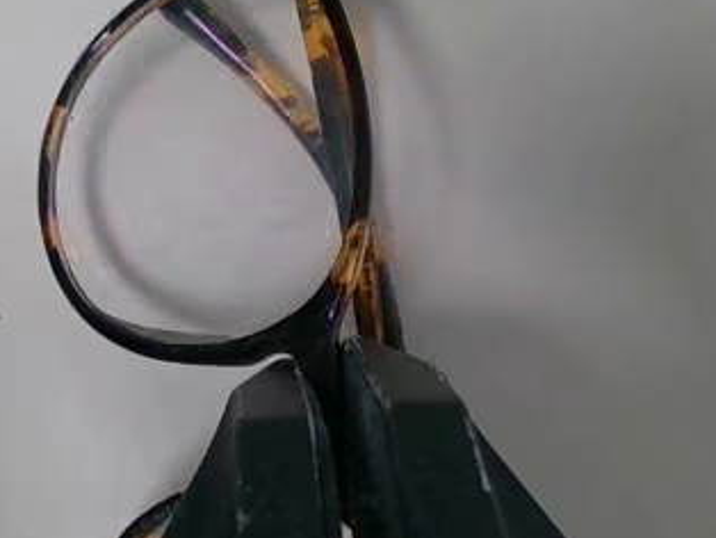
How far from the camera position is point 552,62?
13.2cm

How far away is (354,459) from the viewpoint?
8.5 cm

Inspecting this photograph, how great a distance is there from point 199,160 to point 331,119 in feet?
0.06

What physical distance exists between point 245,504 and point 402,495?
0.01m

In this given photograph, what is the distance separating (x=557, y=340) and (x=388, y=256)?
0.02 metres

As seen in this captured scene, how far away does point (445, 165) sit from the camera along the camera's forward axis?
127 millimetres

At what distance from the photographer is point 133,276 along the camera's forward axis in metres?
0.12

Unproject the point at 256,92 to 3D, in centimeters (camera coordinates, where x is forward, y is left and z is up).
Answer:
(12.8, 1.4, 2.5)

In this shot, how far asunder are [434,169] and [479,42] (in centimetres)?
2.1

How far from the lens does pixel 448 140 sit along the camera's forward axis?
0.13m

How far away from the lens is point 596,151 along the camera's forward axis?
12.9 cm

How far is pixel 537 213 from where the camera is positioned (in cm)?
12.6

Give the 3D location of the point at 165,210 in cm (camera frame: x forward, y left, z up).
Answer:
(12.5, 2.7, 0.8)

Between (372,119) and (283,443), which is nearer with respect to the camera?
(283,443)

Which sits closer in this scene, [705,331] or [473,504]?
[473,504]

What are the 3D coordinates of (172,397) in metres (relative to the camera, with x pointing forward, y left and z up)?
(0.119, 0.025, -0.017)

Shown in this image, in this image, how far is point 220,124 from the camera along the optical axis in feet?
0.42

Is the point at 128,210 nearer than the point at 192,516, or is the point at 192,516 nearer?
the point at 192,516

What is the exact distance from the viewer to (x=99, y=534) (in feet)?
0.38

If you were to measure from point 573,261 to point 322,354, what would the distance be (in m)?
0.04
